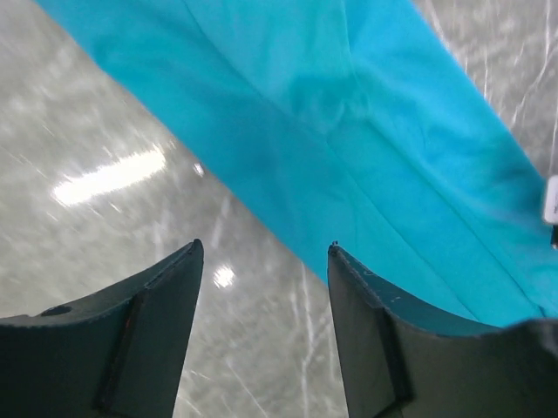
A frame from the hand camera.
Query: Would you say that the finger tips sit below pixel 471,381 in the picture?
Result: no
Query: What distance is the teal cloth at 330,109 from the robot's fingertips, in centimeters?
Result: 17.9 cm
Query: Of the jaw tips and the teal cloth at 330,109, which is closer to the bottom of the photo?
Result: the jaw tips
